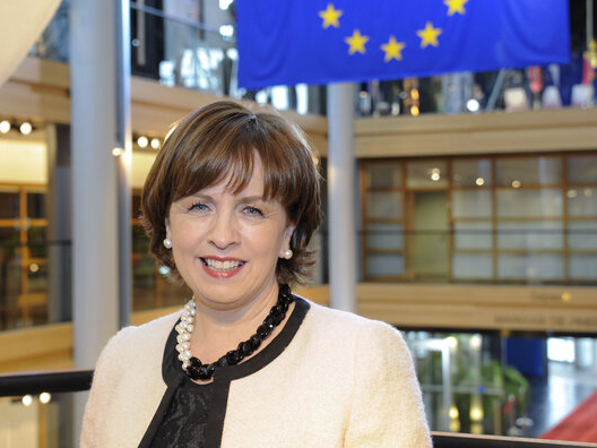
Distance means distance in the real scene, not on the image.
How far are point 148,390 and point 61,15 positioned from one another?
33.4ft

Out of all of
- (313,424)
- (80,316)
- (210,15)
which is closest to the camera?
(313,424)

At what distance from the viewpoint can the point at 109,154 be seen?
10.6 metres

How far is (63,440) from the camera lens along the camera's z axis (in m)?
3.42

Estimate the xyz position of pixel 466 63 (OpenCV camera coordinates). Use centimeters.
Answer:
(140, -134, 717)

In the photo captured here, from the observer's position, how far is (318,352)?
155 centimetres

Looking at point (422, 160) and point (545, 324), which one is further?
point (422, 160)

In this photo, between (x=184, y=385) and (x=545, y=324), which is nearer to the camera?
(x=184, y=385)

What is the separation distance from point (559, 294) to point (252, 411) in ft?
47.2

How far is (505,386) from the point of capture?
55.0 ft

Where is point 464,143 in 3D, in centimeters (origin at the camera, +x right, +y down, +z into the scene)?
(325, -159, 1684)

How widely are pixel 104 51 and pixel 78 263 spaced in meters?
2.65

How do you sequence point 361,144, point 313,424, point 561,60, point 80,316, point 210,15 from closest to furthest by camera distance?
point 313,424 → point 561,60 → point 80,316 → point 210,15 → point 361,144

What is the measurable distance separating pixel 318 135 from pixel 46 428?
47.7 feet

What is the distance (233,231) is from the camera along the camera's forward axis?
5.22 ft

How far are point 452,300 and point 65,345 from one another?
25.1 feet

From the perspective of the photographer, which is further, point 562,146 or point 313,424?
point 562,146

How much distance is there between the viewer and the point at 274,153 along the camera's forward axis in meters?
1.59

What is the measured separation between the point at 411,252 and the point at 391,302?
40.7 inches

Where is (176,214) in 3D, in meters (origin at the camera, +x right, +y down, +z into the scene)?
(-0.23, -0.02, 1.64)

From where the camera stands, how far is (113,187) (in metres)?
10.6

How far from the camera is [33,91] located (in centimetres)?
1166

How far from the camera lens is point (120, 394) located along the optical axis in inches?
69.6
